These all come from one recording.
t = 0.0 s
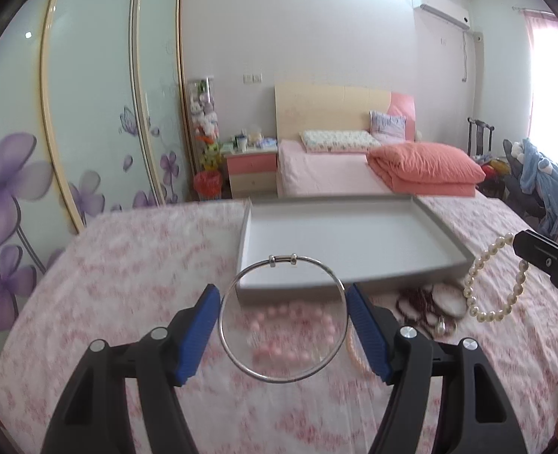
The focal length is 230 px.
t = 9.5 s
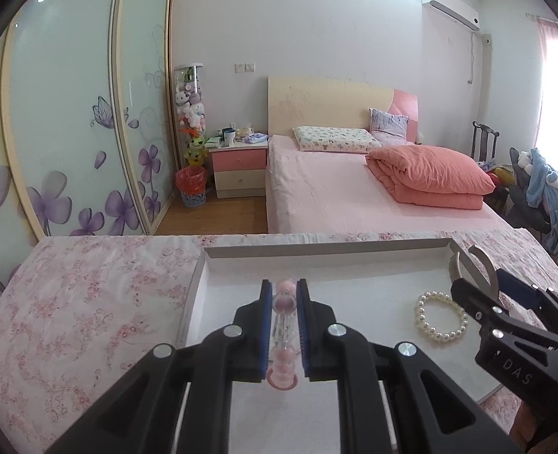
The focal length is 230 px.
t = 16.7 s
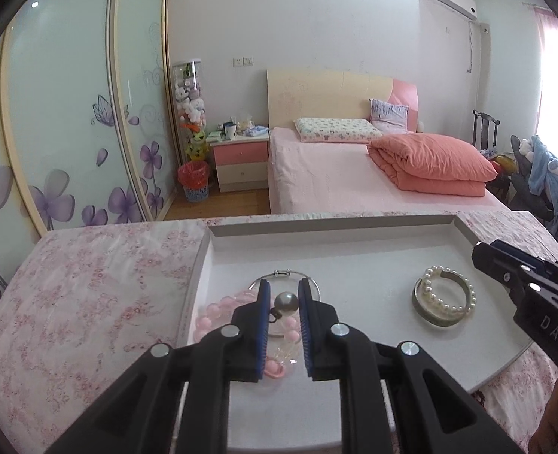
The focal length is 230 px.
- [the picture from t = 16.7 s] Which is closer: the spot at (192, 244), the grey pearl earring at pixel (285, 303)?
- the grey pearl earring at pixel (285, 303)
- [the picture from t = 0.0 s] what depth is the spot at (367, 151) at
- 1.74 m
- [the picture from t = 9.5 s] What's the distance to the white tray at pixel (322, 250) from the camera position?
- 0.25 m
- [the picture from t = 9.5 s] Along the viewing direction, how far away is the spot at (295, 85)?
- 1.69 m
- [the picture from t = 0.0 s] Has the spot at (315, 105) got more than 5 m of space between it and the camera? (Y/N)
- N
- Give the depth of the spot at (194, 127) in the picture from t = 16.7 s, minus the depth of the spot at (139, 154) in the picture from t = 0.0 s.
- 0.48 m
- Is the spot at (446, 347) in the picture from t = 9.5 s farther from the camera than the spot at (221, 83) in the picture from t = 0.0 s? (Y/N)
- N
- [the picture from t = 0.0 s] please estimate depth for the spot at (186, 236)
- 0.37 m
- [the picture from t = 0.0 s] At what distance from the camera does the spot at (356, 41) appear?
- 1.61 m
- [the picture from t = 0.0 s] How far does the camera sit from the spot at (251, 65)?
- 1.75 m
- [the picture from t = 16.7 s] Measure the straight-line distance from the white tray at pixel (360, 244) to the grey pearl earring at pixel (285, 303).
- 0.17 m
